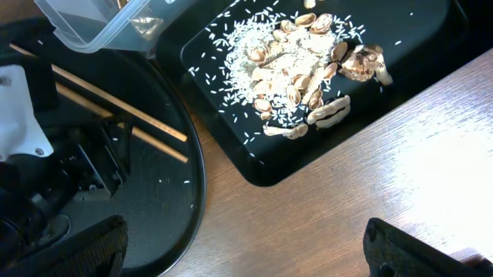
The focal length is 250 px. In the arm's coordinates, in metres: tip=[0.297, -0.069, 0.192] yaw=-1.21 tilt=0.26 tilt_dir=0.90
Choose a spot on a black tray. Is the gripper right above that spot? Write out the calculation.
Black tray: at (441, 45)
Spot straight below the gripper: (268, 133)
Gap right in the image ≈ 0.166 m
Gap up in the image ≈ 0.092 m
Image right, in the arm's axes = (cos(yaw), sin(yaw)) = (cos(-1.21), sin(-1.21)) = (0.353, -0.936)
Image up, in the arm's axes = (-sin(yaw), cos(yaw)) = (0.936, 0.353)
Move = gap right × image right + gap up × image up = 0.166 × (0.353, -0.936) + 0.092 × (0.936, 0.353) = (0.145, -0.123) m
New position = tip + move = (0.297, -0.069) + (0.145, -0.123) = (0.442, -0.192) m
Distance to move = √(0.145² + (-0.123)²) = 0.190 m
Lined up (within 0.02 m)? 0.190 ≥ 0.02, so no
